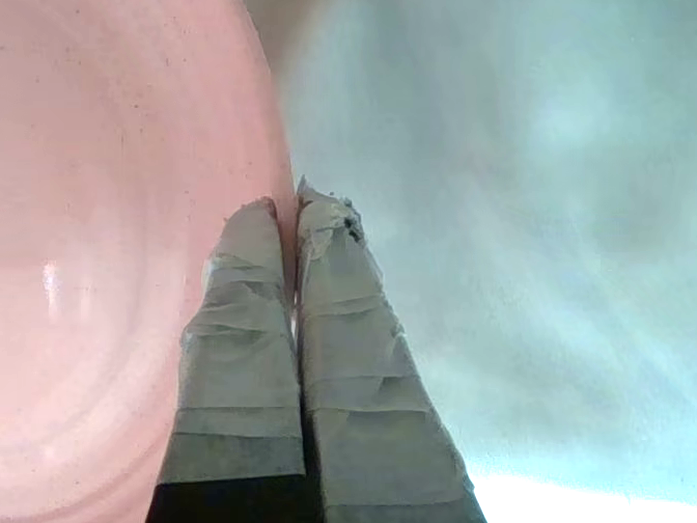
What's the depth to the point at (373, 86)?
Around 6.9 inches
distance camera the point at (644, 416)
Around 7.1 inches
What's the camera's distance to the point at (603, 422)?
Around 7.2 inches
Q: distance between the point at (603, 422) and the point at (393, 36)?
Around 4.4 inches
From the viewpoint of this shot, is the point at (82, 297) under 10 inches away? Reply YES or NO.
YES
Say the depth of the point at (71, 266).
Around 6.6 inches
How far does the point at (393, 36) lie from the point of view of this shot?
Around 6.8 inches
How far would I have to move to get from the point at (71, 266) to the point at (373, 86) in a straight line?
Around 3.6 inches
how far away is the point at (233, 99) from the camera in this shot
Around 5.3 inches
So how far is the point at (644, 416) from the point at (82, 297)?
Around 5.7 inches
